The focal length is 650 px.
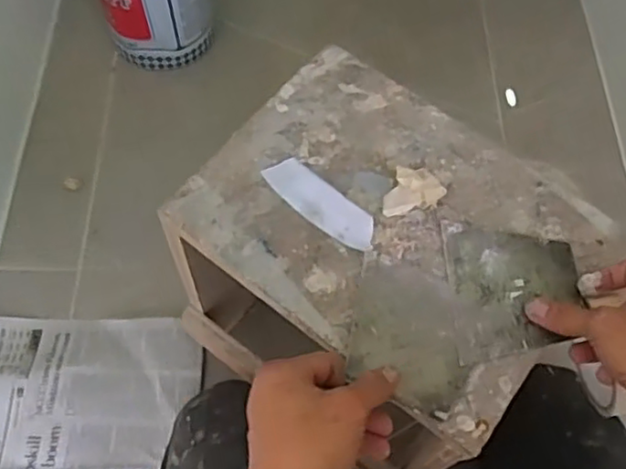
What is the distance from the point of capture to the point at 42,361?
2.629 ft

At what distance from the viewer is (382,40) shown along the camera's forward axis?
3.534 feet

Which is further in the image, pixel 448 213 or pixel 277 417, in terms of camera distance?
pixel 448 213

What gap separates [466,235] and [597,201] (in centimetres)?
58.8

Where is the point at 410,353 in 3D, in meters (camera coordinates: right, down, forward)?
(0.068, 0.083, 0.451)

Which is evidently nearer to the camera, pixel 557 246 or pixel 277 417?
pixel 277 417

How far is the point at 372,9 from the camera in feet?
3.497

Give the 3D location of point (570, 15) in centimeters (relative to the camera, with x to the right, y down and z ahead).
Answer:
(44.5, -37.8, 110.4)

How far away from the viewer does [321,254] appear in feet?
1.599

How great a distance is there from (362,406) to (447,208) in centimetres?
18.9

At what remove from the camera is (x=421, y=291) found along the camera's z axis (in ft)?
1.543

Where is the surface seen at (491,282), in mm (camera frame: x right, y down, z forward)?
(133, 36, 480)

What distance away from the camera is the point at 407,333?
0.456 meters

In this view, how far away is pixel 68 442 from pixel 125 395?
0.268 feet

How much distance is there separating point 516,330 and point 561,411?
212 mm

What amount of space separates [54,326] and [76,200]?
17.9cm

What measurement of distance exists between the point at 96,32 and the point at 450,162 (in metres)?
0.724

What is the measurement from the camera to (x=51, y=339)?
2.669 ft

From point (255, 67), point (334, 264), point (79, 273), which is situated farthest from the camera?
point (255, 67)

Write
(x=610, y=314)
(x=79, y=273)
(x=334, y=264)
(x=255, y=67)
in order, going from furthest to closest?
(x=255, y=67) > (x=79, y=273) > (x=334, y=264) > (x=610, y=314)

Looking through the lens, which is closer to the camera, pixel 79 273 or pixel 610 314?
pixel 610 314

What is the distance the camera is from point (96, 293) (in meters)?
0.851

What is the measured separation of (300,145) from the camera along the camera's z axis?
52.5cm
